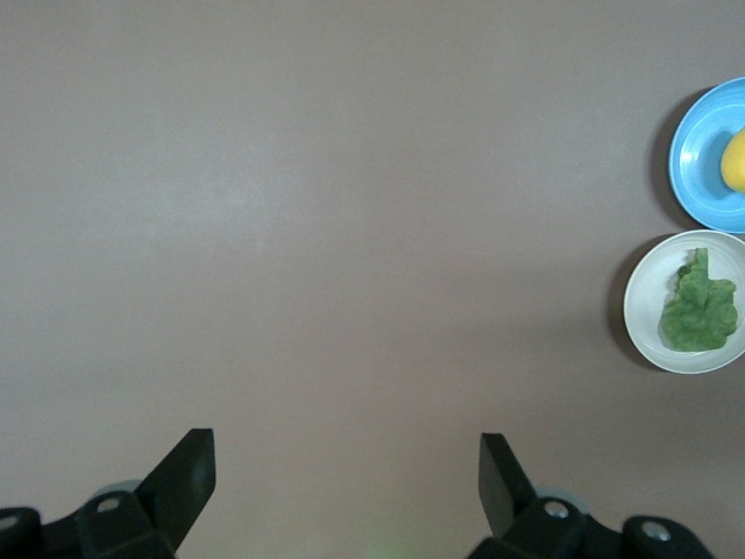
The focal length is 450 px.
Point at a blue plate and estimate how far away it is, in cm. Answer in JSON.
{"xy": [697, 163], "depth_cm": 59.1}
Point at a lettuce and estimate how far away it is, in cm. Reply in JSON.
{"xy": [699, 308], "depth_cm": 61.1}
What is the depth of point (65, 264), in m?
0.622
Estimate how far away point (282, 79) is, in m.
0.590
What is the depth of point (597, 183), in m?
0.608
